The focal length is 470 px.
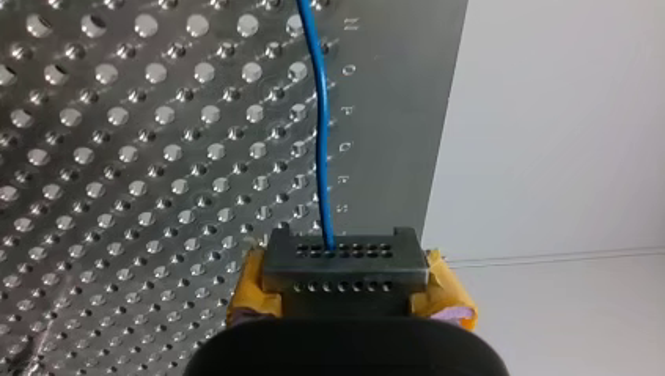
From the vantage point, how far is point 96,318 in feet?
0.95

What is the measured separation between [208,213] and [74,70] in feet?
0.30

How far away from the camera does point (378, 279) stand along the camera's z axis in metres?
0.13

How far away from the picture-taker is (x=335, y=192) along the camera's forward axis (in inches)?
9.98

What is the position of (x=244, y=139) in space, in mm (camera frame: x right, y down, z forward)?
(-42, -23, 228)

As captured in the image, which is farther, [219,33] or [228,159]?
[228,159]

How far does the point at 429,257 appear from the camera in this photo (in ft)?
0.46

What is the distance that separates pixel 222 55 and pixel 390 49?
73mm

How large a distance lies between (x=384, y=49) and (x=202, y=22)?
7.7cm

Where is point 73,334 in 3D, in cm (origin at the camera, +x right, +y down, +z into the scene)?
(-16.2, 9.1, 29.5)

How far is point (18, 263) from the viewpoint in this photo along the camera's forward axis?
0.26 meters

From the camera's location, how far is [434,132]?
238 millimetres

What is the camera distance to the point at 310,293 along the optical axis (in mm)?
129

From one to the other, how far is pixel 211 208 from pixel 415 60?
12.7 cm

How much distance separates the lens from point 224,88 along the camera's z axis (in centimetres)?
21.1

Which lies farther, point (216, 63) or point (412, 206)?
point (412, 206)

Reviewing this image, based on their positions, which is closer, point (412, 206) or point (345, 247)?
point (345, 247)
